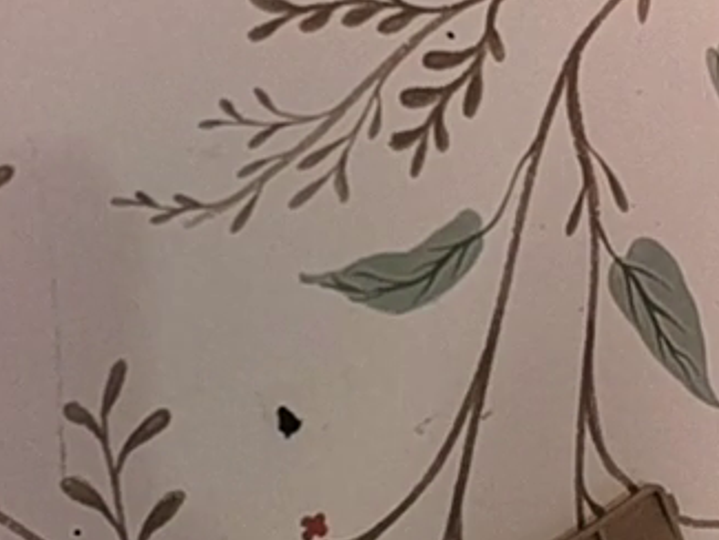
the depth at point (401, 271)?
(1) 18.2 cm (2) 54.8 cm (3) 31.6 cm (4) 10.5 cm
4

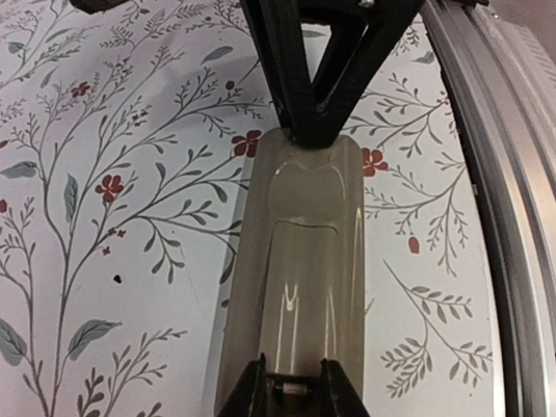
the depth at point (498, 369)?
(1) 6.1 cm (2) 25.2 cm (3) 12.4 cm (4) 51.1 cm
3

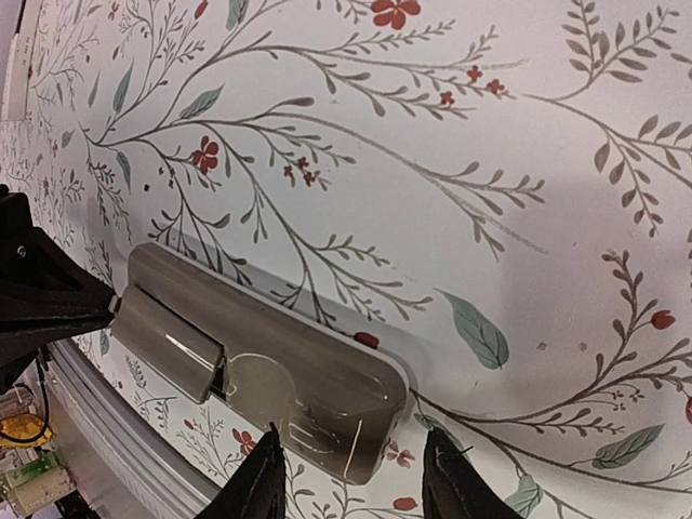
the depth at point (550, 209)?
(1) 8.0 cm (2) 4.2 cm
1

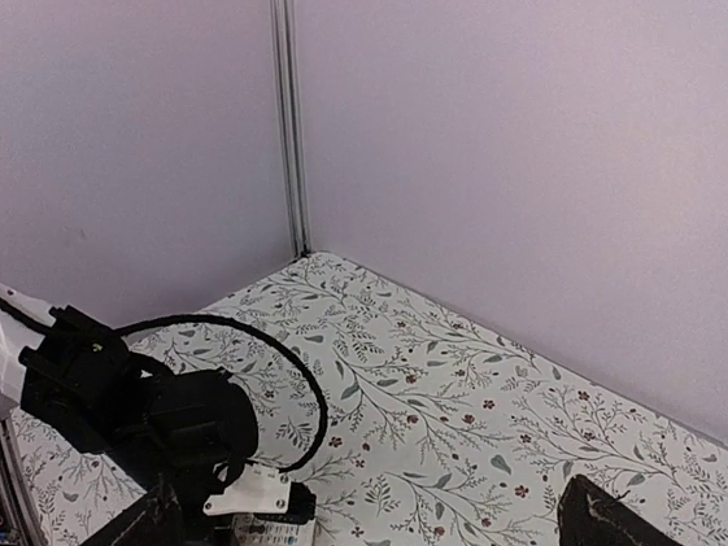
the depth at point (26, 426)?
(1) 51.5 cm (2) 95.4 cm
1

